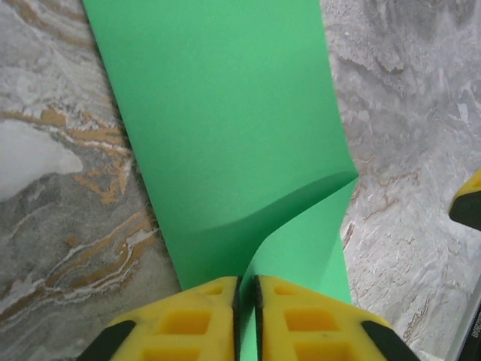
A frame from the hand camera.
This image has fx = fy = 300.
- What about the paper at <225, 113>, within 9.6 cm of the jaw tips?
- Yes.
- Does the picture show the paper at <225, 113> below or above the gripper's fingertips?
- Above.
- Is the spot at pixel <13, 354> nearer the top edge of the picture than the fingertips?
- No.
